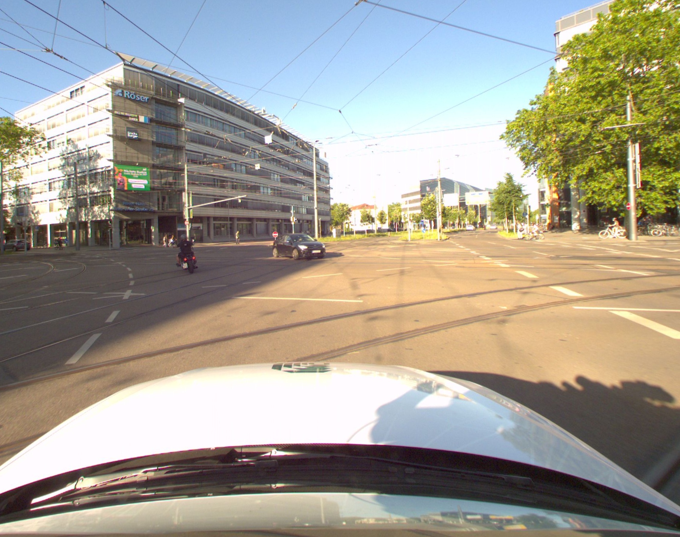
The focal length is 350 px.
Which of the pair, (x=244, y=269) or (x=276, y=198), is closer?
(x=244, y=269)

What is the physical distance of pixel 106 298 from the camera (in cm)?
824

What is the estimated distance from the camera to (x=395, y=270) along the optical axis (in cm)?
1289

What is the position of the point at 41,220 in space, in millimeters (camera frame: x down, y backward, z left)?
(-7474, -51125, 48591)

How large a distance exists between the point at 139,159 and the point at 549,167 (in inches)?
1907

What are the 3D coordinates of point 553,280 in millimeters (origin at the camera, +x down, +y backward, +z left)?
(244, -10102, -5449)

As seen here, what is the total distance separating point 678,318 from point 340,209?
54.5 metres

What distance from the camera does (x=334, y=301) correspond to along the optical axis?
24.7 feet

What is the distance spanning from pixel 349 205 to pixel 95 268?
45.9 meters

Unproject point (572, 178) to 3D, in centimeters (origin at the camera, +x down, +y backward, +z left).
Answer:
(-938, -3929, -2370)

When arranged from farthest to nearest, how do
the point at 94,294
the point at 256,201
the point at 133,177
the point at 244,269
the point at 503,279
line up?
the point at 256,201 > the point at 133,177 > the point at 244,269 > the point at 503,279 > the point at 94,294

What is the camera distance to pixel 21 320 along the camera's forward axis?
243 inches

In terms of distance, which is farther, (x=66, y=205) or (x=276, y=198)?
(x=276, y=198)

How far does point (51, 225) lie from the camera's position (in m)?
50.6

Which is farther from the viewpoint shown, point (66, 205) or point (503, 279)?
point (66, 205)

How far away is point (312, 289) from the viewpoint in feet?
30.6

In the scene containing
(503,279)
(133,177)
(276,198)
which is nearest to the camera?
(503,279)

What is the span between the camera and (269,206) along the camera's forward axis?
70004 millimetres

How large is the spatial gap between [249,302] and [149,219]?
4784 centimetres

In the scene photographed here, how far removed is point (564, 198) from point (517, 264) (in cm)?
5484

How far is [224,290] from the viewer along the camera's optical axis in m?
9.19

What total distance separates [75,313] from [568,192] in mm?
67799

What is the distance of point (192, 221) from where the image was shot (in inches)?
2106
